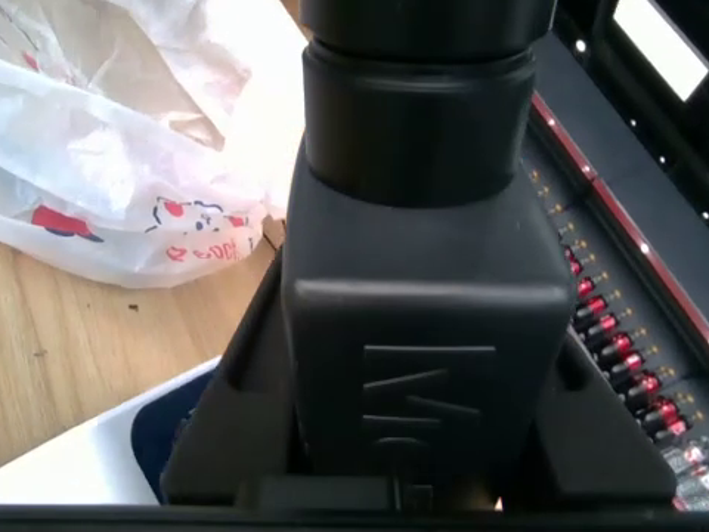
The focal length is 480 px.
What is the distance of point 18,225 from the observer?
196 millimetres

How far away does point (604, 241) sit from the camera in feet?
8.616

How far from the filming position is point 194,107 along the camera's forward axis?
433mm

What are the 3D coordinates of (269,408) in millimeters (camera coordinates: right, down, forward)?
(-13, 22, 76)

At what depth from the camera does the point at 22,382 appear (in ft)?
0.574

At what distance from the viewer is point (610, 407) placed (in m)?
0.077

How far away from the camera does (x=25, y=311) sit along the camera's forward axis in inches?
7.60

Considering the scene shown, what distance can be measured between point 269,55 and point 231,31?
4.4 centimetres

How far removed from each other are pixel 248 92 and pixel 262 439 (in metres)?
0.361

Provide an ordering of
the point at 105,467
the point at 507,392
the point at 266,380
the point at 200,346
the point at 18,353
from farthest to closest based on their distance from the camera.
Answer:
the point at 200,346 → the point at 18,353 → the point at 105,467 → the point at 266,380 → the point at 507,392

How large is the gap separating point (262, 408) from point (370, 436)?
19 millimetres

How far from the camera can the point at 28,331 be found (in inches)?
7.44

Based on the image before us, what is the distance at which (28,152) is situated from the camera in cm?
18.8

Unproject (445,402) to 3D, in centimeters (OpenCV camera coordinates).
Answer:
(1.2, 1.8, 6.3)

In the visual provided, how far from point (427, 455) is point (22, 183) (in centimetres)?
19.5

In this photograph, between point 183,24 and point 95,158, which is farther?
point 183,24

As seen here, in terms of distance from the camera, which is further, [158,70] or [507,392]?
[158,70]

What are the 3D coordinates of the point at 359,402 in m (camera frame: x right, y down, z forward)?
(0.001, 0.018, 0.063)

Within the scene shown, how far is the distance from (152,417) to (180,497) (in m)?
0.082

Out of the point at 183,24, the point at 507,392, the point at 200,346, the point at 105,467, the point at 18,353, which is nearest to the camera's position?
the point at 507,392

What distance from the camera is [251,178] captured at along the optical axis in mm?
269

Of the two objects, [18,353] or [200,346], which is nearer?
[18,353]

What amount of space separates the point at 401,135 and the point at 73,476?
0.375 feet
